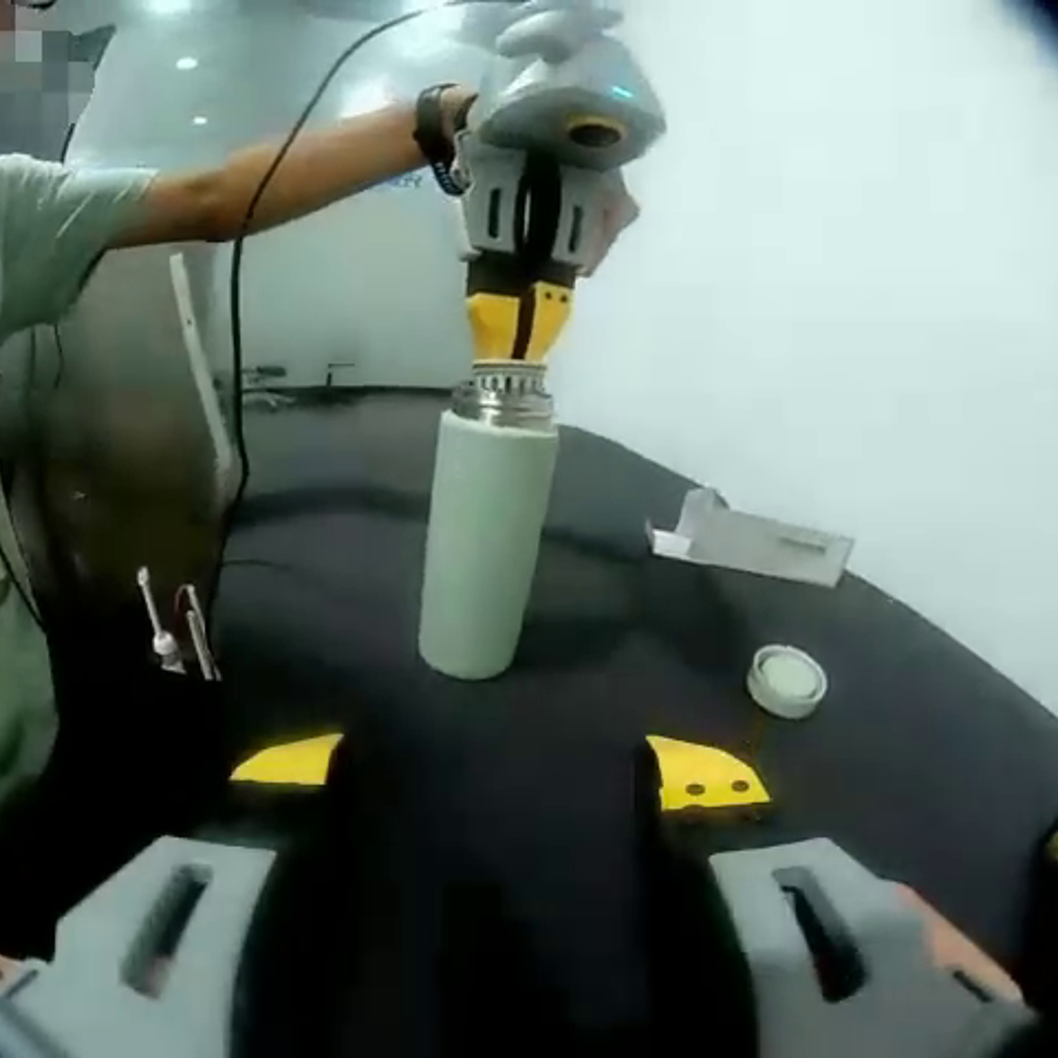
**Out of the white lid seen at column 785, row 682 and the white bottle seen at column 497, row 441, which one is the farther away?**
It's the white lid.

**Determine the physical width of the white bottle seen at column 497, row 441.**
5.7 centimetres wide.

